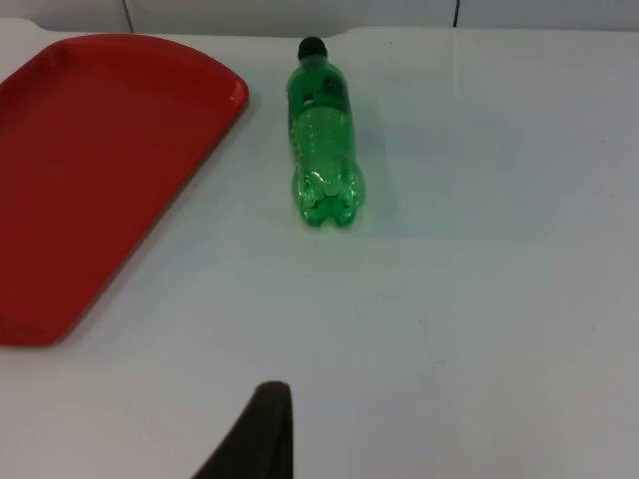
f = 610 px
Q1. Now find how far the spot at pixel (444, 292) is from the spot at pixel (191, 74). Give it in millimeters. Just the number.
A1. 366

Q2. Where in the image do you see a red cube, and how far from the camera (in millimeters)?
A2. not in this picture

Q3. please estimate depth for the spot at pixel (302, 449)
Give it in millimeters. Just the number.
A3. 389

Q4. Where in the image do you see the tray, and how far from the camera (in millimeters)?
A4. (91, 170), 571mm

